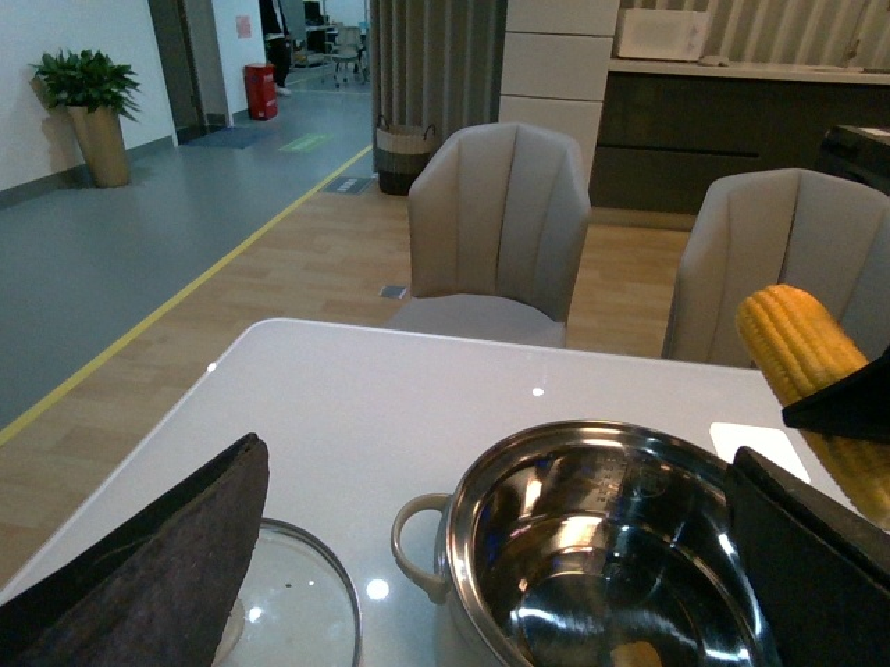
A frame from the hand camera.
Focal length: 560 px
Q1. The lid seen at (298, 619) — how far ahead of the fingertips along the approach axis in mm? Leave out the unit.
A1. 195

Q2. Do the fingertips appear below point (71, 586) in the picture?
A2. no

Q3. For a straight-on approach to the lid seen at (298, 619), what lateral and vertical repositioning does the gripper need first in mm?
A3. left by 125, down by 345

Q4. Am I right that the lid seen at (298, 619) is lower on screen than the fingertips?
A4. yes

